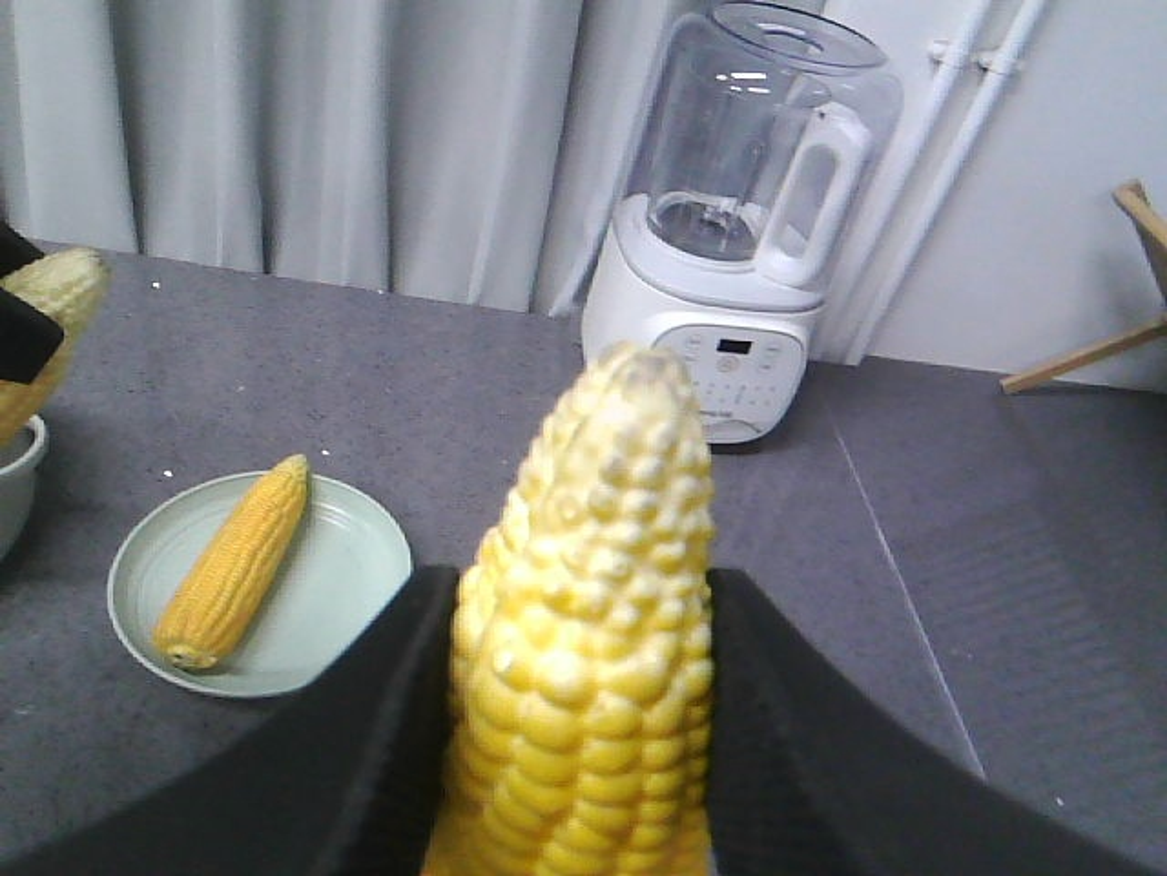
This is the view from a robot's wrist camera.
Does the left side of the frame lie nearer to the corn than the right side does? Yes.
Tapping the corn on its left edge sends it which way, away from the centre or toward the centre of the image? Toward the centre.
